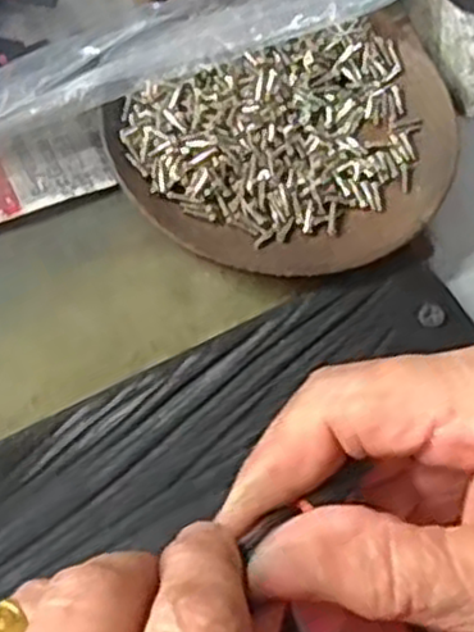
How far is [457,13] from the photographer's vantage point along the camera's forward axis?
0.302 metres

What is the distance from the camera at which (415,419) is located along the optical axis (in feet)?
0.631

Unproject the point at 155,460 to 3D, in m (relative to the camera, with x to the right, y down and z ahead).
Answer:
(-0.023, 0.040, 0.248)

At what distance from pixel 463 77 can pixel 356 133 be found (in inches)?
1.73

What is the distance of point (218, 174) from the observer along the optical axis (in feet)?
0.917

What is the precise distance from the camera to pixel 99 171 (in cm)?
28.5

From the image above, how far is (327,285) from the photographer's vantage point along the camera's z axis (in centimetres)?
27.3

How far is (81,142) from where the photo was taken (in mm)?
289

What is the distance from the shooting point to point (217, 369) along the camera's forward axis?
0.260 m

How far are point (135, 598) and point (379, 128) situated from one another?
7.29 inches

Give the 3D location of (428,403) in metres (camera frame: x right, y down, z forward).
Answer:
(0.040, 0.018, 0.192)

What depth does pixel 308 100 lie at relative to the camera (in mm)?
293

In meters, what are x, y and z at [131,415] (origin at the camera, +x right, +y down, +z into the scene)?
(-0.030, 0.028, 0.250)

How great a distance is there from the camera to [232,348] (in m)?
0.263

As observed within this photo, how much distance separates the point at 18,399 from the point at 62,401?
0.013m

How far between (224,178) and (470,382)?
4.65 inches
